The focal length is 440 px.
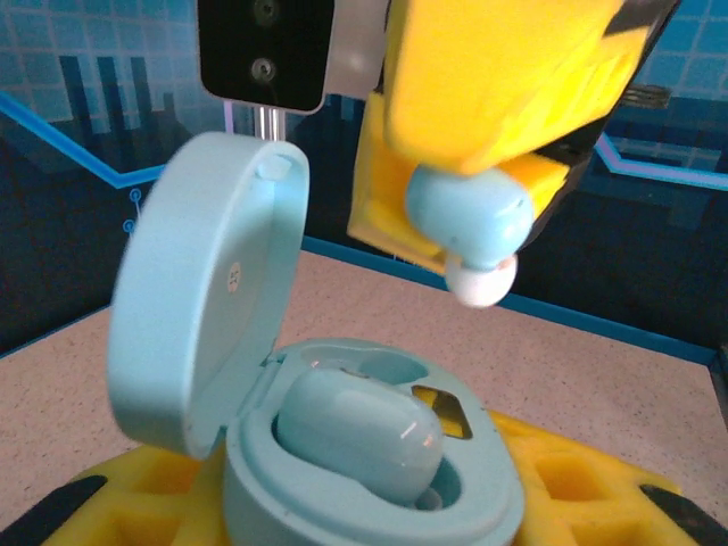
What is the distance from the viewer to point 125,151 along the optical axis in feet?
1.875

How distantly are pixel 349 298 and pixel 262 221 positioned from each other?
0.553 meters

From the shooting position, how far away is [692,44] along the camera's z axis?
0.485m

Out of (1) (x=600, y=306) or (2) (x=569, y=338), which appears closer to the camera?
(2) (x=569, y=338)

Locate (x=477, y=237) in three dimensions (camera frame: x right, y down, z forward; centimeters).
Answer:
(1.7, -0.5, 6.7)

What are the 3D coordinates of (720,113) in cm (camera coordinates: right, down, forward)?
(40.3, -18.0, 49.5)

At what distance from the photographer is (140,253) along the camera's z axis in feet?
0.143

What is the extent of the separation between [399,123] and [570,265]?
2.086 ft

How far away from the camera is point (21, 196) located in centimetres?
47.7

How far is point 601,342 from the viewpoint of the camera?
0.566 meters

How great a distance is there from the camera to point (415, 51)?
0.066m

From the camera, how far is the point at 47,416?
0.407 metres

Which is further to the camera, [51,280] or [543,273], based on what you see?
[543,273]

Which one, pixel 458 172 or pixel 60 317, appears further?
pixel 60 317

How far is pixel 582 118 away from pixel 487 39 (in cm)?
3.7

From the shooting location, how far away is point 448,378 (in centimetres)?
8.0

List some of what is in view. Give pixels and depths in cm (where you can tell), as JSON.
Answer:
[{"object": "empty well", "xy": [444, 413]}, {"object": "charging case", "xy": [375, 501], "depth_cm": 4.7}, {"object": "teal earbud", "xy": [469, 228], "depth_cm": 6.7}]

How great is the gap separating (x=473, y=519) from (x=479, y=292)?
37mm
